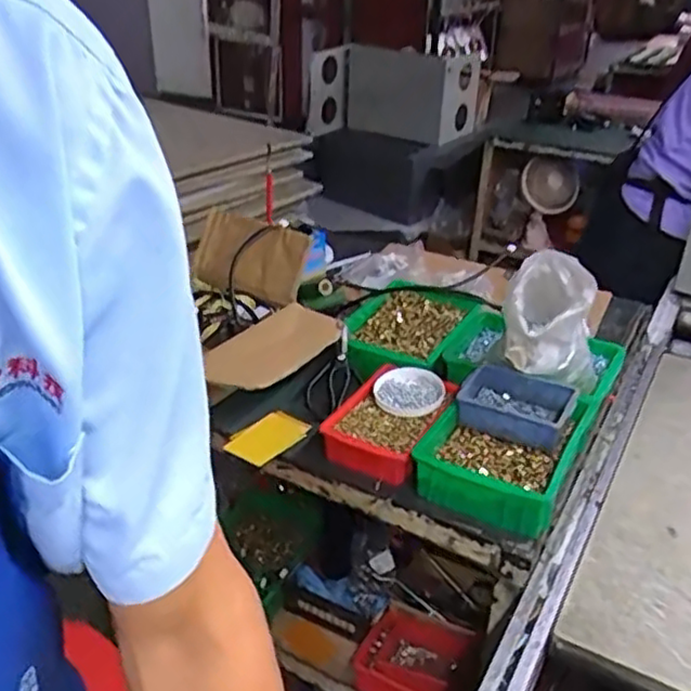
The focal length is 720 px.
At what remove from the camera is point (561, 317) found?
939 millimetres

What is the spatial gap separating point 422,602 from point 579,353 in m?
0.487

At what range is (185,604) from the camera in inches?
14.54

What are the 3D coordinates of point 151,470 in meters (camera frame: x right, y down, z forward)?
(-0.084, 0.054, 0.313)

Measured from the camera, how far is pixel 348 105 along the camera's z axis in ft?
9.123

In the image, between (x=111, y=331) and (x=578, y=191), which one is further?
(x=578, y=191)

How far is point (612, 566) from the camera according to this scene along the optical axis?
85.9 cm

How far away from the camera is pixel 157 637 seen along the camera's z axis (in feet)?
1.217

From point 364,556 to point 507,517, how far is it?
0.456 m

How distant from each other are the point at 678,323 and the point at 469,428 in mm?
696

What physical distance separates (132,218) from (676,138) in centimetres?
141.0

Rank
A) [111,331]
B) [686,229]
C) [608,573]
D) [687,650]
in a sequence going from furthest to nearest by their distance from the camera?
[686,229] > [608,573] > [687,650] > [111,331]

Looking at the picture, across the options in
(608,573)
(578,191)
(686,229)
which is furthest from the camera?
(578,191)

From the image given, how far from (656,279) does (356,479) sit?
36.33 inches

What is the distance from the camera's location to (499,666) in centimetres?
74.7

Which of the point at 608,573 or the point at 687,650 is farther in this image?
the point at 608,573

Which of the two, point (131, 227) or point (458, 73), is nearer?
point (131, 227)

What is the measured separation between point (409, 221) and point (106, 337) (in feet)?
8.143

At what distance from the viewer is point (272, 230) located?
1.235m

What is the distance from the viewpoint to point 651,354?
1.265m

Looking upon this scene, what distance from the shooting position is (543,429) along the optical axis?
3.069ft

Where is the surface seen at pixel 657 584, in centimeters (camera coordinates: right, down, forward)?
(36.0, 27.5, 83.3)

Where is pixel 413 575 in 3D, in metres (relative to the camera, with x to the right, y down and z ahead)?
(0.121, 0.413, 1.296)
